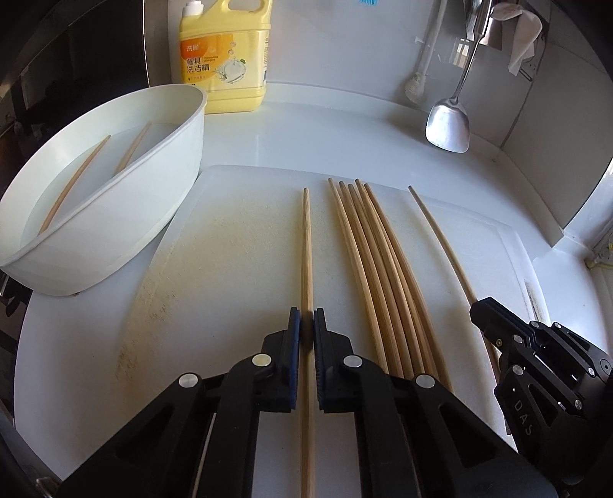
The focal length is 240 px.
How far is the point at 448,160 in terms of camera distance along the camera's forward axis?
31.9 centimetres

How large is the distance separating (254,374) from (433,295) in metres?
0.138

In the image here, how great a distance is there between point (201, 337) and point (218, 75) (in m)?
0.351

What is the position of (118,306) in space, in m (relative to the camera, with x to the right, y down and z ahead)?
(-0.136, 0.036, 0.127)

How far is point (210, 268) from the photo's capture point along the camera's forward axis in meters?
0.145

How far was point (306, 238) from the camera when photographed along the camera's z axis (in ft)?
0.543

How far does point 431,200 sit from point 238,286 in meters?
0.209

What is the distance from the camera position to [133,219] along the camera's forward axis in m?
0.122

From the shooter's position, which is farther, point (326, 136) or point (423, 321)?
point (326, 136)

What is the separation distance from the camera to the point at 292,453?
0.088 meters

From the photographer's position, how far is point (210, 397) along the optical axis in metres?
0.063

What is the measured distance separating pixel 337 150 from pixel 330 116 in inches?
5.03

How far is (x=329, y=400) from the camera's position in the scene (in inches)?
2.53

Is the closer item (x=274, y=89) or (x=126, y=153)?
(x=126, y=153)

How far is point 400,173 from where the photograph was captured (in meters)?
0.258

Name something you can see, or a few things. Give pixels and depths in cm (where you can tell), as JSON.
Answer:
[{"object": "steel spatula", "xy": [448, 126], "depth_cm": 30.4}, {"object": "bottle brush", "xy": [416, 86], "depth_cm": 31.0}, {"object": "white tub", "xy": [127, 230], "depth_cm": 12.1}, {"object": "single chopstick", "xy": [307, 245], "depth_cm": 16.2}, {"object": "white cutting board", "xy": [230, 237], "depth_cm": 16.1}, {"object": "yellow dish soap jug", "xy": [224, 57]}]

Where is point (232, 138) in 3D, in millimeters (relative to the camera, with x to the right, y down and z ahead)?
(-95, -150, 261)

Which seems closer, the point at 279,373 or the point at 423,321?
the point at 279,373
